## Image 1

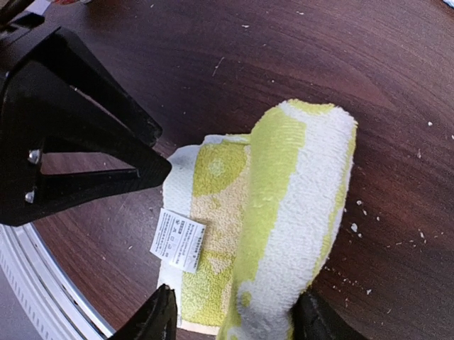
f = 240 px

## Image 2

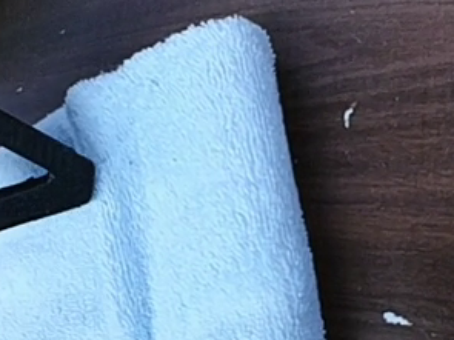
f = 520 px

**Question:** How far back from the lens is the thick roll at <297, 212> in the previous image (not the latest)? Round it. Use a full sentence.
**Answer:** The range from the camera to the thick roll at <297, 212> in the previous image (not the latest) is 9 centimeters.

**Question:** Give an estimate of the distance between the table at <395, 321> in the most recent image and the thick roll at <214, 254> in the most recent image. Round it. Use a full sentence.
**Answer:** distance from the table at <395, 321> in the most recent image to the thick roll at <214, 254> in the most recent image is roughly 6 centimeters

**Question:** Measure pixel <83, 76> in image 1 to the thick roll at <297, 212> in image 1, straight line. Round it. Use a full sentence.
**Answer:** The Euclidean distance from pixel <83, 76> in image 1 to the thick roll at <297, 212> in image 1 measures 11 centimeters.

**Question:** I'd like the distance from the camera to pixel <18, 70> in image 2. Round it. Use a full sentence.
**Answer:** The distance from the camera to pixel <18, 70> in image 2 comes out to 32 centimeters.

